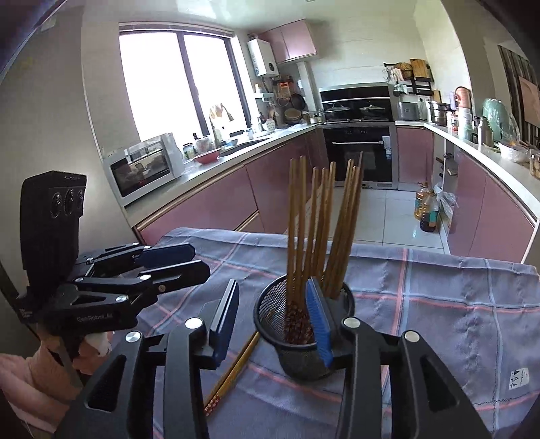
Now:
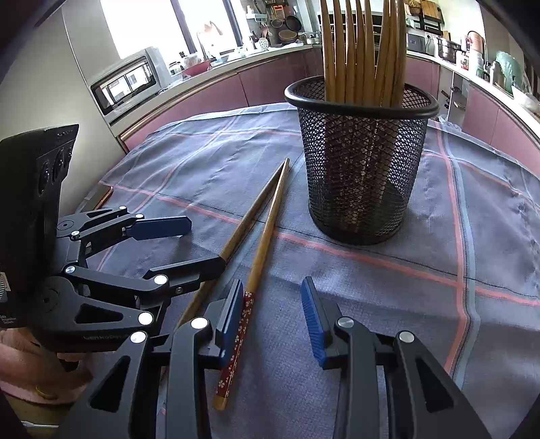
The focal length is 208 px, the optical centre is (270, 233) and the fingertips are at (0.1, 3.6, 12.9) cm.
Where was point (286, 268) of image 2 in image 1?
[257, 390]
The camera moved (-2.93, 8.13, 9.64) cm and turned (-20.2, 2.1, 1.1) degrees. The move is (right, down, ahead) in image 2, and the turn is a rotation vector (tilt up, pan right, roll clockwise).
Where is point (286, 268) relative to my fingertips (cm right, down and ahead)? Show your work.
In image 1: (257, 390)
Lens distortion: large, but it has little effect on this depth
Without the rotation = (257, 390) rotated by (20.2, -2.1, -1.1) degrees = (254, 296)
Shift in x = 254 − 286 = -32 px
Pixels from centre = 254 − 270 = -16 px
Depth = (focal length × move right − pixels from centre × move ahead) / shift = (208 × (-2.93) − (-16) × 9.64) / (-32) = (-609.44 − (-154.24)) / (-32) = -455.2 / (-32) = 14.2 cm
Right of the camera = (x − centre x) × depth / focal length = (286 − 270) × 14.2 / 208 = 1.1 cm
Down from the camera = (y − centre y) × depth / focal length = (268 − 233) × 14.2 / 208 = 2.4 cm
From the fingertips = (right, down, depth) − fingertips = (1.1, 2.4, 14.2) − (0.1, 3.6, 12.9) = (1.0, -1.2, 1.3) cm
Between the fingers? no
